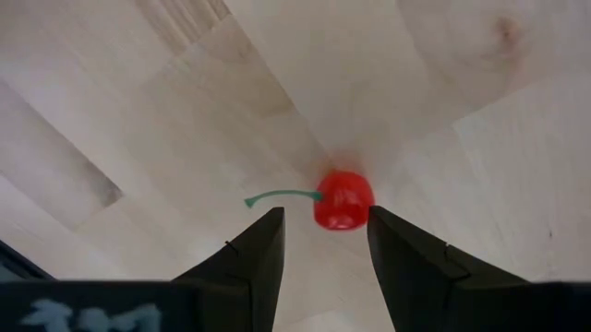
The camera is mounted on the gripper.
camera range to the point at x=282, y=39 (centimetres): 11
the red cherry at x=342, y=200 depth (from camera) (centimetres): 13
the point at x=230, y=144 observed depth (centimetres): 13
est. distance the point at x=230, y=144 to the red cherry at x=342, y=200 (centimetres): 6
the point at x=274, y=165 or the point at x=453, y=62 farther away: point at x=274, y=165
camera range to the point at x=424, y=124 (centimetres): 13
